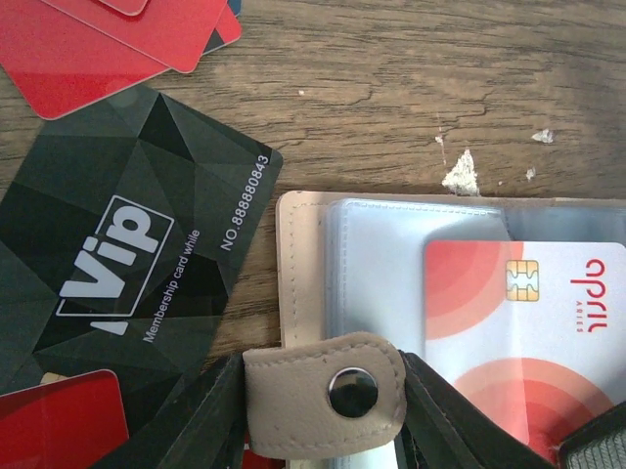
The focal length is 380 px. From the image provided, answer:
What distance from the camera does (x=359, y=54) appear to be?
0.379 feet

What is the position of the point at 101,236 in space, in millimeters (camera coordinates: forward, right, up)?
(88, -50, 0)

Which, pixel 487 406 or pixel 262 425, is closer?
pixel 262 425

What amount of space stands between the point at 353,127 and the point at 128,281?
0.243 ft

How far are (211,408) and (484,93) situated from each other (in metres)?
0.129

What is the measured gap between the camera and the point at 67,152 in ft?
0.285

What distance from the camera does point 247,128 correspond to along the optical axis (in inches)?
4.03

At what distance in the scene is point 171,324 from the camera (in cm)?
9.3

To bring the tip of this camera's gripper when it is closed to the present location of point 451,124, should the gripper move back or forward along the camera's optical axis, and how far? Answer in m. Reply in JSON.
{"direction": "forward", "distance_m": 0.031}

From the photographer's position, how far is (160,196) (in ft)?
0.307

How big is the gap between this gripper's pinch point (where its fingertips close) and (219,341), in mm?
27

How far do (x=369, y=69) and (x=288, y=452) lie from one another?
0.105 m

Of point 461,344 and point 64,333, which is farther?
point 461,344

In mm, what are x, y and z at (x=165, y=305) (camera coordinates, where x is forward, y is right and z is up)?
(93, -37, -16)

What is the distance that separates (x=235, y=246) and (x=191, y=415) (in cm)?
4.5

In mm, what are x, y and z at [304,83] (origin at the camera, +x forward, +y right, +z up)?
(109, -4, 44)

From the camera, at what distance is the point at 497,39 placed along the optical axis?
136 mm

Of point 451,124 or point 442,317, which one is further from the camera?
point 451,124

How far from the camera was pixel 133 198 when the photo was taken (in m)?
0.091

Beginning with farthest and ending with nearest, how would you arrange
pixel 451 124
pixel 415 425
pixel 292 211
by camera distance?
pixel 451 124 → pixel 292 211 → pixel 415 425

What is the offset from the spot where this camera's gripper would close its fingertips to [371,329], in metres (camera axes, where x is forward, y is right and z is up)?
(0.005, 0.014, 0.011)

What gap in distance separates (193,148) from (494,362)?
0.099 metres

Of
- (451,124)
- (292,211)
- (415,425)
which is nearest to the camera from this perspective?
(415,425)

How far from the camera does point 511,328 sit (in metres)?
0.106

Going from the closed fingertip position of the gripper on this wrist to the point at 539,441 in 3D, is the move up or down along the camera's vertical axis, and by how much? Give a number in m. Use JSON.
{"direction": "down", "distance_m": 0.021}

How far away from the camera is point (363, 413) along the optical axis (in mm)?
80

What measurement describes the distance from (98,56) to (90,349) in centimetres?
6.8
